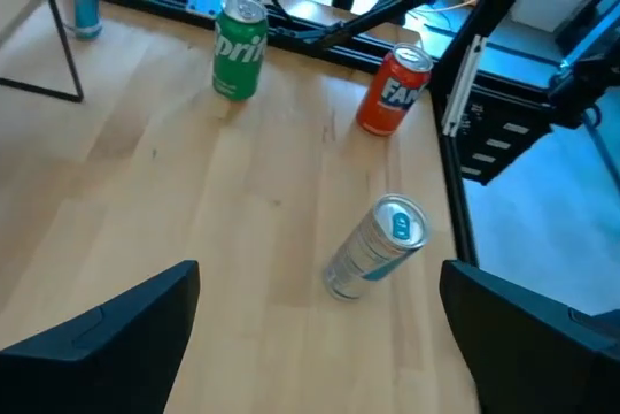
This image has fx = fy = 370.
In top-left-origin pixel coordinates, would checking whether the y of the slim can at <388, 236> exceeds the y of the red can at <401, 79> return true?
(1) no (2) yes

2

Turning the picture a quarter turn clockwise, is the green can at <240, 24> then below or above the slim can at <388, 236>?
(1) below (2) above

2

Which direction, left or right, must x grow across the image so that the red can at <401, 79> gets a smaller x than the green can at <240, 24>?
(1) right (2) left

2

Suppose the wrist-camera picture is spun 180 degrees. Of the green can at <240, 24> or the slim can at <388, 236>, which ends up closer to the image's top?
(1) the green can (2) the slim can

2

